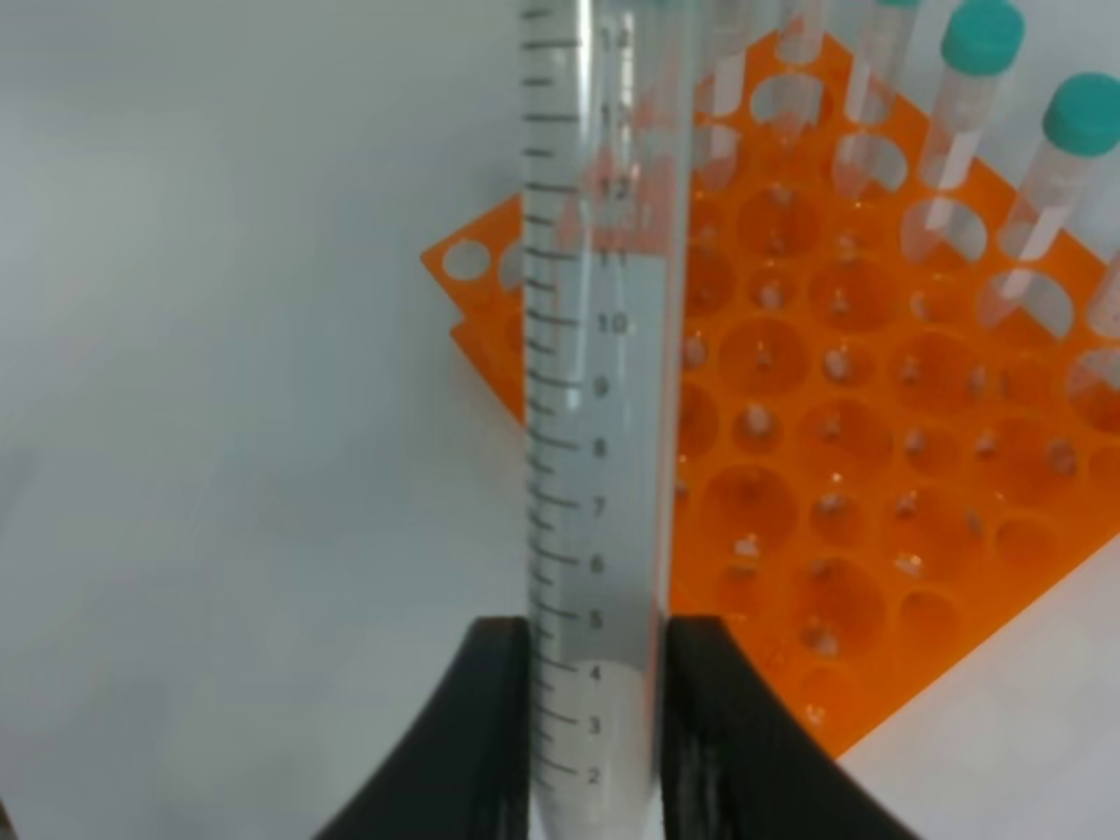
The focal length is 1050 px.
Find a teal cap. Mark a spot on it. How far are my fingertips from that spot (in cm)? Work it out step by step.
Where the fingertips would meet: pixel (597, 699), depth ≈ 12.0 cm
Teal cap: pixel (986, 34), depth ≈ 29.0 cm
Forward = object depth - fingertip depth = 29.0 - 12.0 = 17.0 cm
Right of the fingertips ≈ 11.2 cm
Down from the fingertips ≈ -13.8 cm
Total distance = sqrt(forward^2 + right^2 + down^2) = sqrt(17.0^2 + 11.2^2 + (-13.8)^2) = 24.6 cm
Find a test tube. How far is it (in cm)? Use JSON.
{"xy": [1082, 114], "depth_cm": 27.4}
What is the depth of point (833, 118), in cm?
35.6
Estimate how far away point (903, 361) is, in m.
0.324
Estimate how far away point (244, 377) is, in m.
0.405
